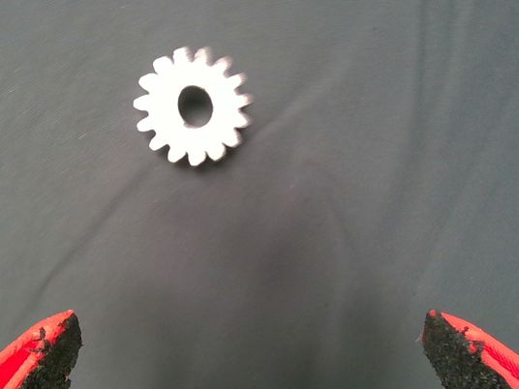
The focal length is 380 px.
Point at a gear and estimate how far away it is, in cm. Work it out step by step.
Position in the image: (188, 72)
Edges: (135, 106), (243, 106)
Size in the image = 243 - 135 = 108 px
Actual size ~ 4.2 cm
Distance = focal length * actual size / size in the image = 380 * 4.2 / 108 = 14.8 cm
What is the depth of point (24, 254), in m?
0.16
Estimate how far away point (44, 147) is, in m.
0.15
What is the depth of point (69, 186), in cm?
15.5
